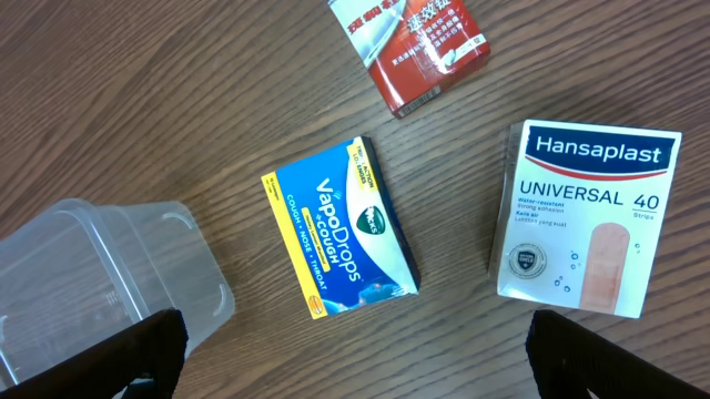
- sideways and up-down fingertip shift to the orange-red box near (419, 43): 41 mm to the right / 66 mm up
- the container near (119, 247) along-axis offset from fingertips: 116 mm
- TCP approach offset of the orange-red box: 170 mm
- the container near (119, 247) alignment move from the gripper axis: 145 mm to the left / 49 mm down
